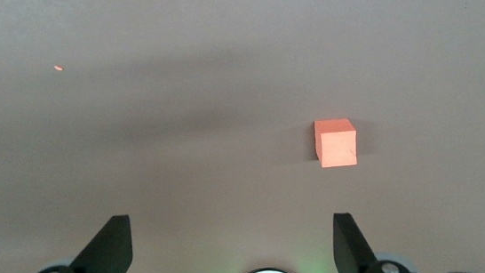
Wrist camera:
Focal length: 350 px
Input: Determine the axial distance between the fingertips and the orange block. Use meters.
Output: Around 0.401 metres forward.
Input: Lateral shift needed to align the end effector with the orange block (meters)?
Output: 0.147 metres to the right, roughly.
